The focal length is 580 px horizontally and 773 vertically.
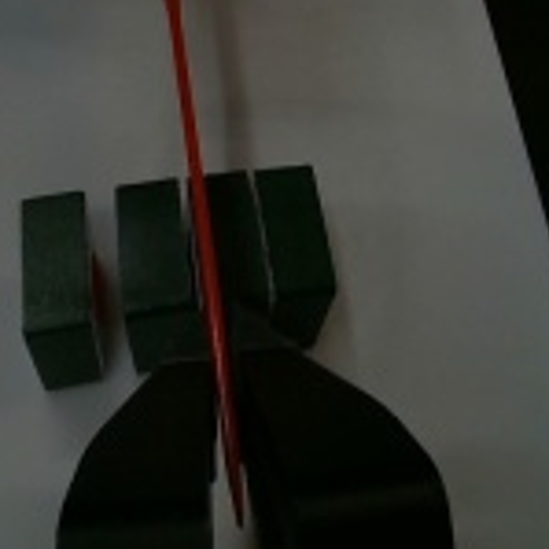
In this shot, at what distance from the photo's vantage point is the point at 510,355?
0.24 meters

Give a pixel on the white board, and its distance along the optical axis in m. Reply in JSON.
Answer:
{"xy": [403, 108], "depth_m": 0.276}

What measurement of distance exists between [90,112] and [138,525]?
0.21m

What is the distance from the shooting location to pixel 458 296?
0.810 feet

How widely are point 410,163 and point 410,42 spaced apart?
0.06m

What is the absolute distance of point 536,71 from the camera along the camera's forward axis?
0.974 feet

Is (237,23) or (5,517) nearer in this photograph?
(5,517)

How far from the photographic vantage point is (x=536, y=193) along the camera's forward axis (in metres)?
0.27

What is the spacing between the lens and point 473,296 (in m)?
0.25

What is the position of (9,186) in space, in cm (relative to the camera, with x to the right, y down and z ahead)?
(-11.4, -2.9, 23.7)

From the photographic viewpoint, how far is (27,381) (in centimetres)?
21.1

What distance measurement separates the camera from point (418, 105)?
278 mm

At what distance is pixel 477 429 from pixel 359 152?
0.10 m

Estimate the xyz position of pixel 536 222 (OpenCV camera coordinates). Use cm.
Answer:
(11.3, -1.7, 26.4)

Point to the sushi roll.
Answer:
(182, 274)

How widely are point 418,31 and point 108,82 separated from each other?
0.15 m

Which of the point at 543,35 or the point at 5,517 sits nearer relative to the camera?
the point at 5,517

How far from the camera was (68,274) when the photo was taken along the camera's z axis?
186 millimetres

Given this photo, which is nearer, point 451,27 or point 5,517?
point 5,517
